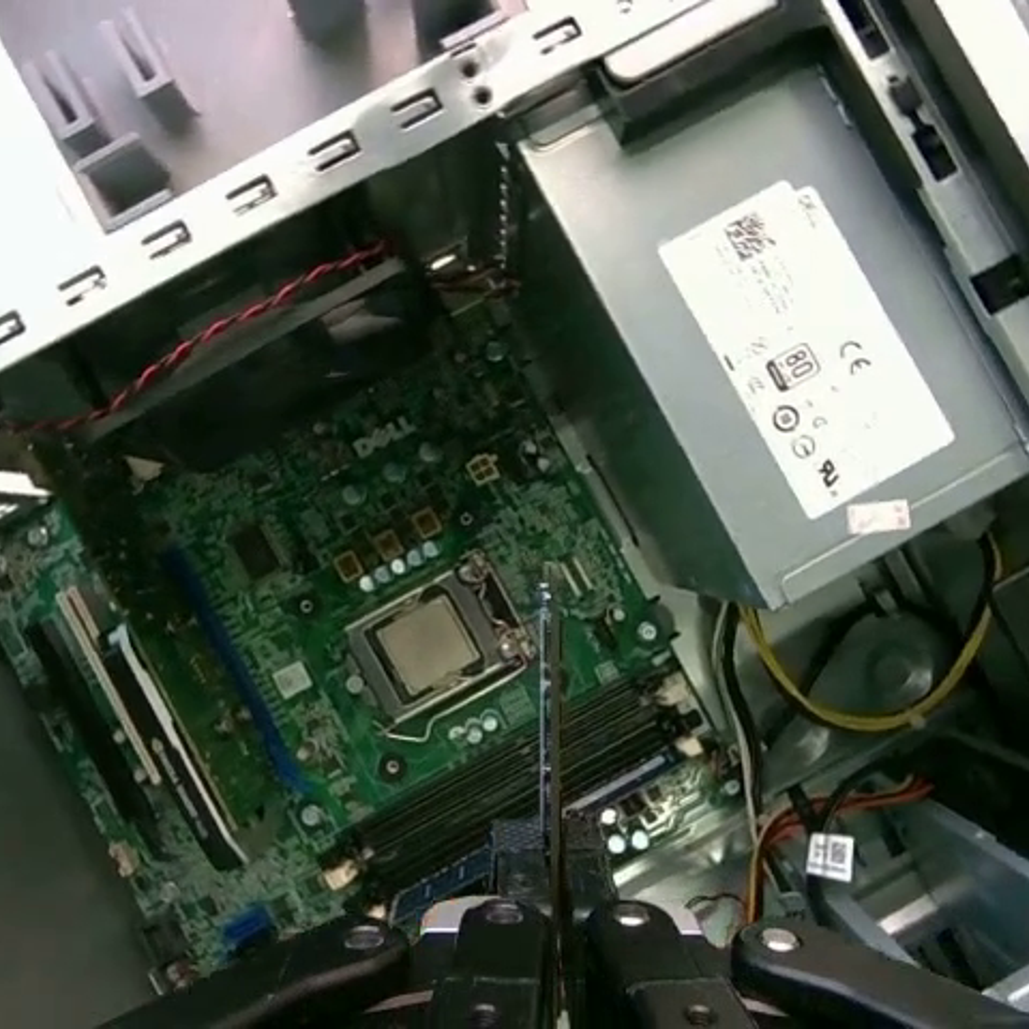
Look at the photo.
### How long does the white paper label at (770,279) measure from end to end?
0.077 meters

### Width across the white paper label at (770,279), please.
0.042 meters

